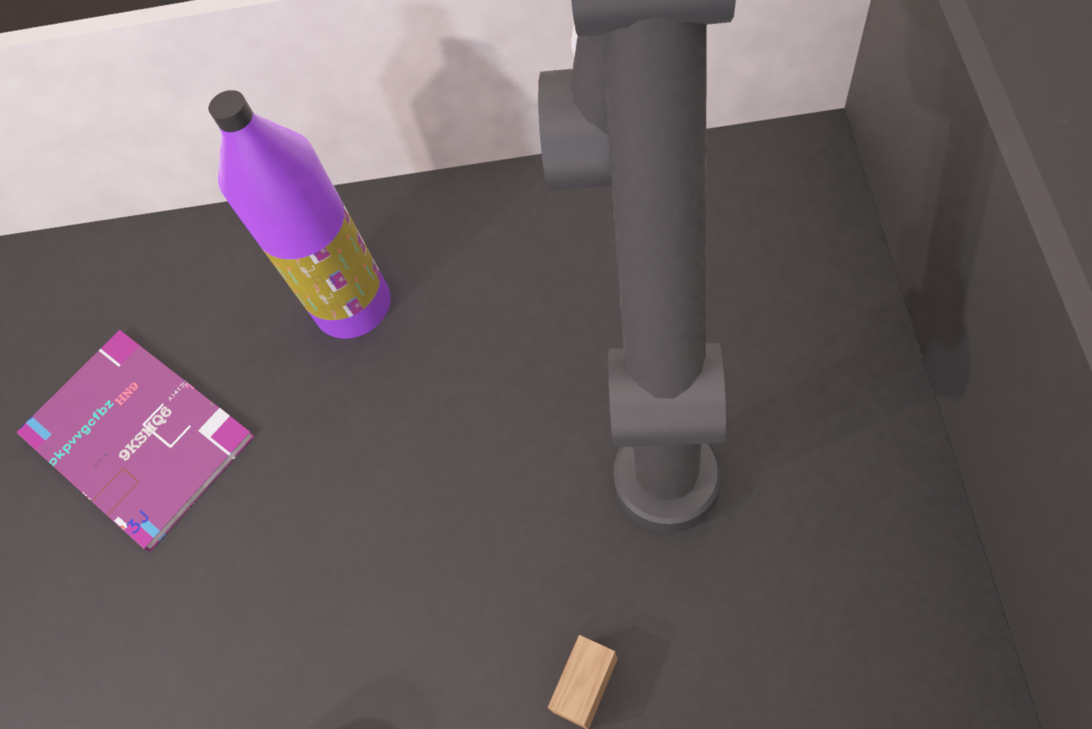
(1) Along the viewing direction, how far away is the block at (x=583, y=682)? In cm, please. Round it. Number only.
Solution: 73
(2) I want to know how far the bottle at (x=298, y=218) is from the camera. In cm, please. Round it. Number only.
Solution: 78
(3) For this image, determine the depth of the book at (x=135, y=439). In cm, please. Round it. Number only.
Solution: 92
